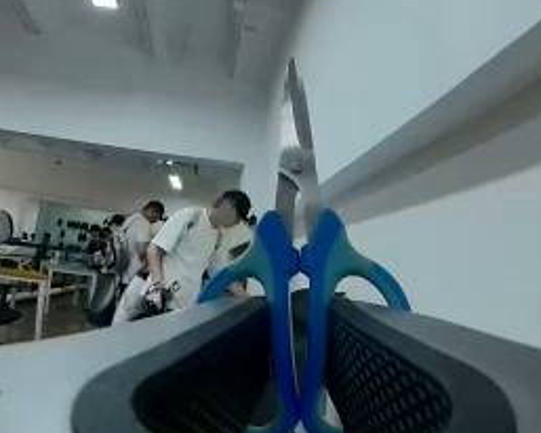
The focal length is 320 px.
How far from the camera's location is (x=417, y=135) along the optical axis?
0.723m

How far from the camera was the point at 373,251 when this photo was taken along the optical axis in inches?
43.84

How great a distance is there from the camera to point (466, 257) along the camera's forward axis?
2.167 ft

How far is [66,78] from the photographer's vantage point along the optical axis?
2856mm

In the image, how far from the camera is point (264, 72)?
3.006 metres

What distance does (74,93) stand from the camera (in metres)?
2.862

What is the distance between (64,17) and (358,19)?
3408 millimetres

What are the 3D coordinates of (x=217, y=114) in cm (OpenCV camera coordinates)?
(-55.7, -103.3, 313.4)

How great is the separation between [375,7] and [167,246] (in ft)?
5.065

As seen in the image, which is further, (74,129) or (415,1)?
(74,129)

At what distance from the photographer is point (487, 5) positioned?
0.387m

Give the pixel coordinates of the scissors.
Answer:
(297, 289)

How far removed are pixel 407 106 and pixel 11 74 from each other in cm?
397.9

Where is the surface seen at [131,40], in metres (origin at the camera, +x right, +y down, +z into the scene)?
(-1.582, -1.859, 3.022)

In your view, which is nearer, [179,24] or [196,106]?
[179,24]

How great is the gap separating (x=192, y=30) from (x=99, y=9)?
102.2cm

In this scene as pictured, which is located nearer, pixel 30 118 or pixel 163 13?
pixel 163 13

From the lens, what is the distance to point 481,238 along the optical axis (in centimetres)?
61.7
